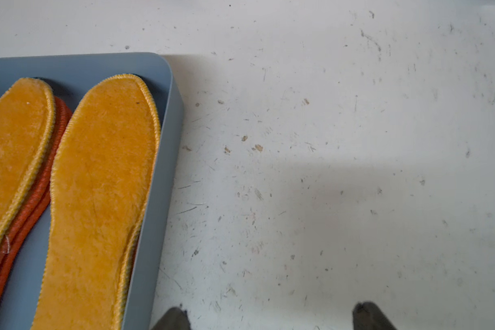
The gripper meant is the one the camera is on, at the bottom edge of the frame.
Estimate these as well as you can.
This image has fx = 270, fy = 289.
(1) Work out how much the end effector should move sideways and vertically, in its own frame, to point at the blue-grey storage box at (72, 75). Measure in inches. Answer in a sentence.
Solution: The in-plane displacement from the gripper axis to the blue-grey storage box at (72, 75) amounts to 7 inches to the left and 2 inches up.
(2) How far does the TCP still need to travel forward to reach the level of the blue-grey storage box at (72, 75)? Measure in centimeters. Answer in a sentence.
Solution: In the gripper's forward direction, the gap from the tips to the blue-grey storage box at (72, 75) measures 18 centimeters.
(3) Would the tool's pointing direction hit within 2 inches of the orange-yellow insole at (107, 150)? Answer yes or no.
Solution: No.
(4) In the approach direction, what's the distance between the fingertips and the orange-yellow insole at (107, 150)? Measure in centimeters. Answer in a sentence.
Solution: Counting only the direction the gripper points, the orange-yellow insole at (107, 150) is ahead of the jaw tips by 12 centimeters.
